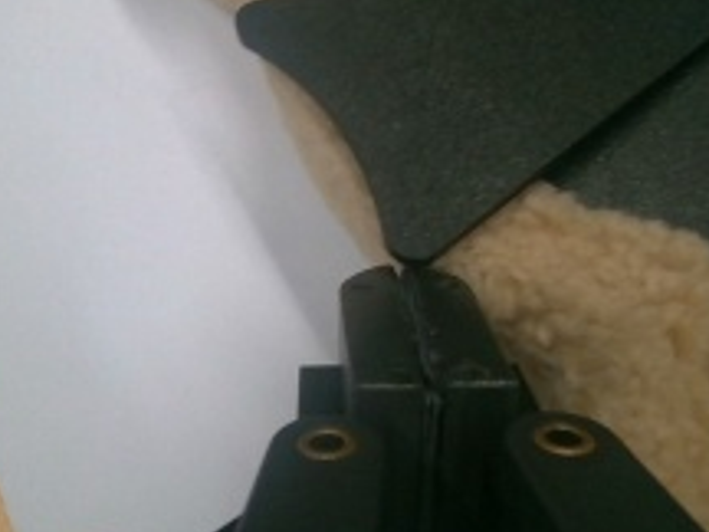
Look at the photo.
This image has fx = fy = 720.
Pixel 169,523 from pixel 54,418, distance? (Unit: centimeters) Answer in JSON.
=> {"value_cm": 2.8}
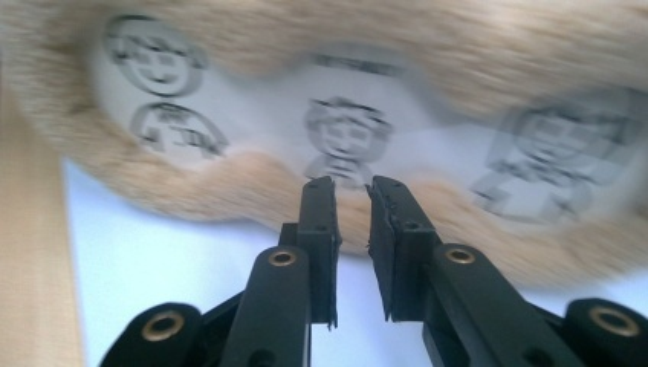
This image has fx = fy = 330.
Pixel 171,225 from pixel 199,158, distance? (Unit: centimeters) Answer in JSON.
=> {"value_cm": 4.3}
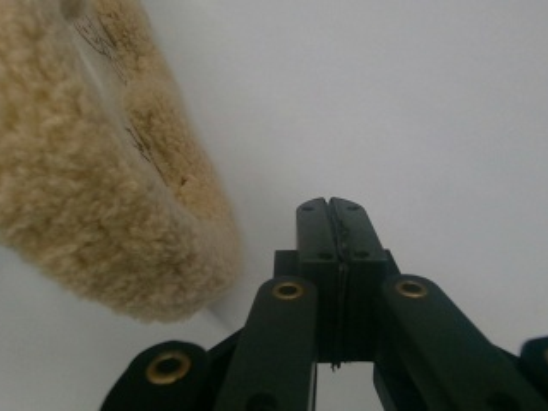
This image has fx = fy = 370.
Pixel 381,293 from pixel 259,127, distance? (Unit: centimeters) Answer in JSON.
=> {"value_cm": 16.1}
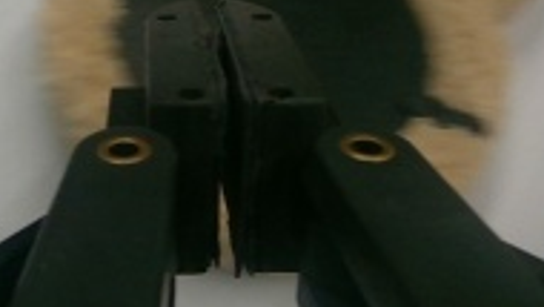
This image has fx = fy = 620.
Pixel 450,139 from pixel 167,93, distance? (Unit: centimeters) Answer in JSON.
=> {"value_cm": 12.1}
